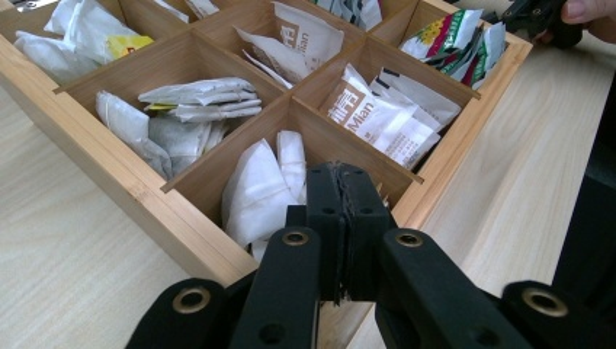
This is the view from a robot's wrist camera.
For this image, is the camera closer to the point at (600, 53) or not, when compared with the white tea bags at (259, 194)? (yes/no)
no
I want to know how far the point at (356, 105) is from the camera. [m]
0.175m
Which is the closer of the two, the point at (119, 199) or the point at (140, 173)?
the point at (140, 173)
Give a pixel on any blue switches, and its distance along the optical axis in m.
not found
